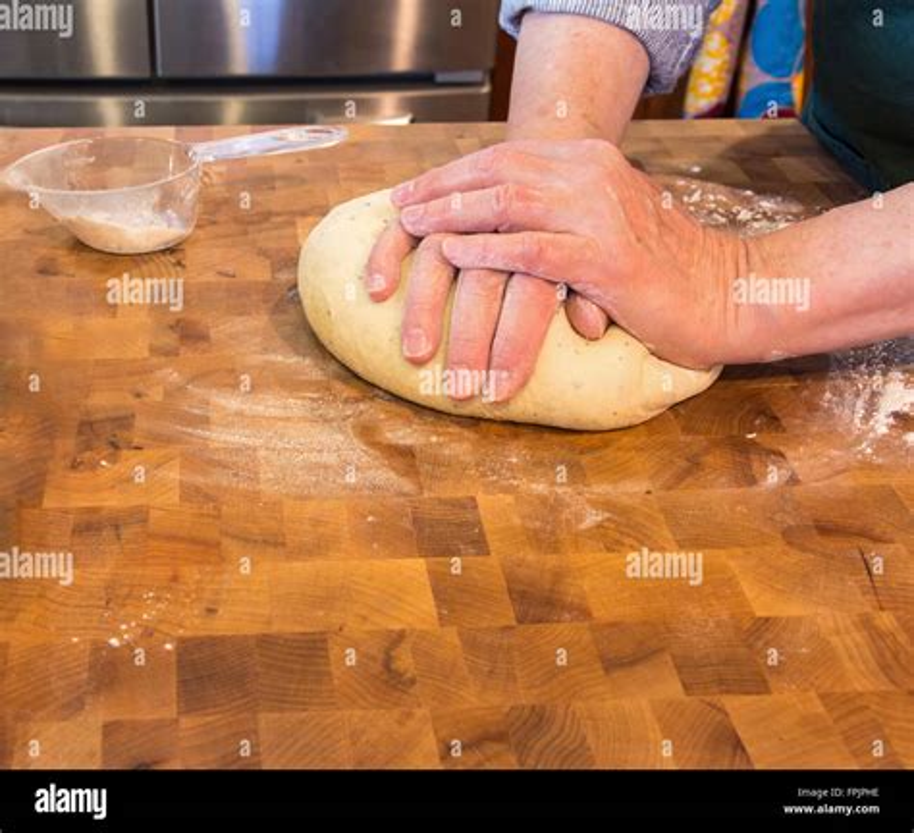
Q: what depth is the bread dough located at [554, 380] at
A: 1085 mm.
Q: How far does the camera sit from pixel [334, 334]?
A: 1128 mm.
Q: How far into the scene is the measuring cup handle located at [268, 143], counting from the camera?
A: 1344 mm.
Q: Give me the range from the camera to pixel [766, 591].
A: 993 mm.
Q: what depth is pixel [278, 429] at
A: 1087 mm.
